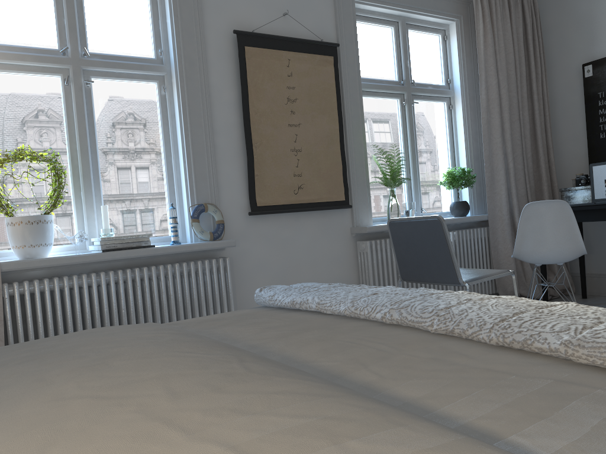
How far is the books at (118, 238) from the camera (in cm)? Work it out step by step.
Opposite edges: (91, 240), (151, 236)
Actual size ≈ 31.9 cm
Apparent size = √((151 - 91)² + (240 - 236)²) = 60 px
Focal length ≈ 520 px
Depth = focal length × actual size / apparent size = 520 × 31.9 / 60 = 276.5 cm
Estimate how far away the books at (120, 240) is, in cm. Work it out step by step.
Opposite edges: (92, 241), (149, 238)
Actual size ≈ 30.8 cm
Apparent size = √((149 - 92)² + (241 - 238)²) = 57 px
Depth = focal length × actual size / apparent size = 520 × 30.8 / 57 = 281.0 cm
